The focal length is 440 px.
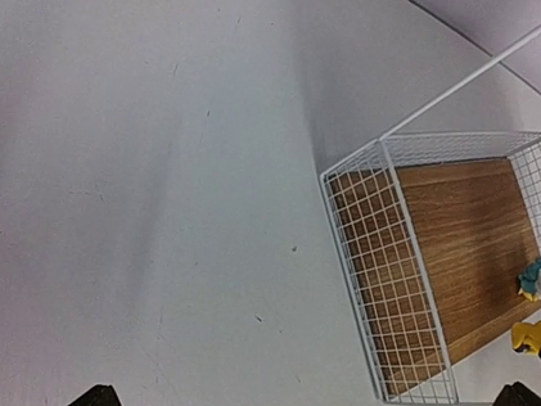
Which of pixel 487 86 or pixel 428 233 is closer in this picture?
pixel 428 233

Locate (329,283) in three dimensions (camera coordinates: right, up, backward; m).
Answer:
(0.046, -0.064, -0.340)

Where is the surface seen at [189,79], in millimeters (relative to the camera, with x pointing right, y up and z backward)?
(-66, 99, -339)

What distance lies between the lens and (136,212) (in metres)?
0.290

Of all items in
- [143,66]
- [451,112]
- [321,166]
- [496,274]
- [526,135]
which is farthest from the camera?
[526,135]

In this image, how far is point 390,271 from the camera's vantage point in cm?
35.5

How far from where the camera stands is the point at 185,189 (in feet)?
1.017

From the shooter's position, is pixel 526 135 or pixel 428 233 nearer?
pixel 428 233

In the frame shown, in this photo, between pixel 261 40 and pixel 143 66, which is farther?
pixel 261 40

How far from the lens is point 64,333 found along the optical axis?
24.5cm

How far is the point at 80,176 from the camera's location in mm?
278

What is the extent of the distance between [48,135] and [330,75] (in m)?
0.263

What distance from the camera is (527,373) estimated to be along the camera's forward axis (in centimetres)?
41.9

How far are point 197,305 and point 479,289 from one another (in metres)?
0.284

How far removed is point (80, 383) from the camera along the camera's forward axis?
0.785 feet

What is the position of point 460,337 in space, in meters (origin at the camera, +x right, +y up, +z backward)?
(0.177, -0.128, -0.372)

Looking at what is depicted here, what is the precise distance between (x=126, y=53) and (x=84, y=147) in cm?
8.7

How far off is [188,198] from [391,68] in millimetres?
282

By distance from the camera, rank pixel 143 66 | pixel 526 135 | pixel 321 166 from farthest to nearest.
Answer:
1. pixel 526 135
2. pixel 321 166
3. pixel 143 66

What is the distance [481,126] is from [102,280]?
472mm

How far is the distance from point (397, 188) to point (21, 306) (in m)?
0.258

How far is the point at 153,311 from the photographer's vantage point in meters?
0.275

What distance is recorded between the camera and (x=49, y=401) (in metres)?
0.227
